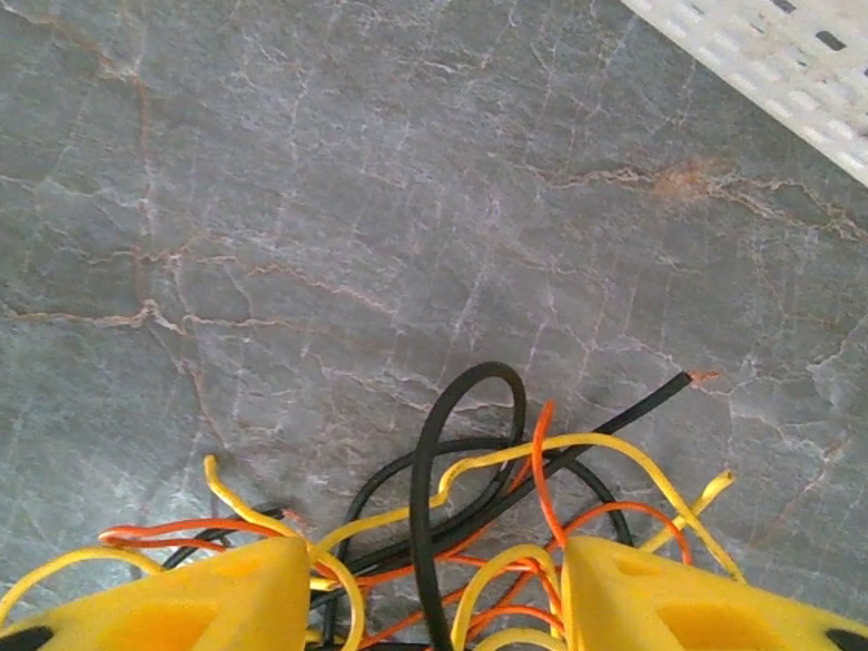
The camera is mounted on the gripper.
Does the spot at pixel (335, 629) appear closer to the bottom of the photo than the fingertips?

Yep.

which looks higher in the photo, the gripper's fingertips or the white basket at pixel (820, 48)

The white basket at pixel (820, 48).

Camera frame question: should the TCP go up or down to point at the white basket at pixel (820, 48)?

Up.

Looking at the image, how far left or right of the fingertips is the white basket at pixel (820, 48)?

2.6in to the right.

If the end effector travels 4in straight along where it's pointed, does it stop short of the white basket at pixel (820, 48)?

Nope.

